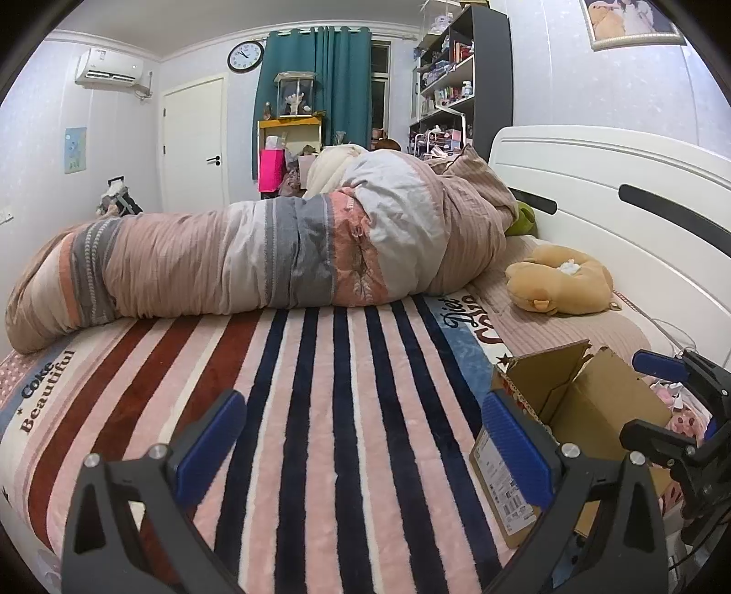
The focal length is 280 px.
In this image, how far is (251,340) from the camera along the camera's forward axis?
547 mm

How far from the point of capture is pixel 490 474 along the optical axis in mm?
264

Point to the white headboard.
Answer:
(617, 183)

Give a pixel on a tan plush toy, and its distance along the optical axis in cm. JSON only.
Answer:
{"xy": [562, 286], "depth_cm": 47.9}

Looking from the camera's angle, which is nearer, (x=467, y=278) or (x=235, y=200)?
(x=467, y=278)

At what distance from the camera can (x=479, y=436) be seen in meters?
0.300

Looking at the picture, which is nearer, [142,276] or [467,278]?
[142,276]

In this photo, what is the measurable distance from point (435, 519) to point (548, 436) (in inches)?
10.54

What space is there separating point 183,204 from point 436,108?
2893 millimetres

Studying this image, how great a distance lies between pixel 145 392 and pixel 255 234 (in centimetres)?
38.9

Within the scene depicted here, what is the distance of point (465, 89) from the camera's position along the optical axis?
118.6 centimetres

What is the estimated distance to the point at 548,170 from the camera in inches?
33.12

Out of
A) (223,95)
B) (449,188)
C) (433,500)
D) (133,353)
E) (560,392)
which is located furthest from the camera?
(223,95)

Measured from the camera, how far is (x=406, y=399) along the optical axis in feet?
1.404

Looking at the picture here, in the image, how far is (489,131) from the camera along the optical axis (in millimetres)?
1209

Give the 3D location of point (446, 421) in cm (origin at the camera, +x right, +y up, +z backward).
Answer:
(12.2, -16.8, -38.6)

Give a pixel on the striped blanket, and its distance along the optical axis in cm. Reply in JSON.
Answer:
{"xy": [320, 389], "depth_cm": 44.2}

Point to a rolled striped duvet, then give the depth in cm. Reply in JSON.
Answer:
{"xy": [283, 256], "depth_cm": 56.5}

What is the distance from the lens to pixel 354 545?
22.1cm

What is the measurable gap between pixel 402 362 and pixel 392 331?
0.101 metres

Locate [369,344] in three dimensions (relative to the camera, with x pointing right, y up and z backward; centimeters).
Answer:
(1.0, -7.1, -55.8)
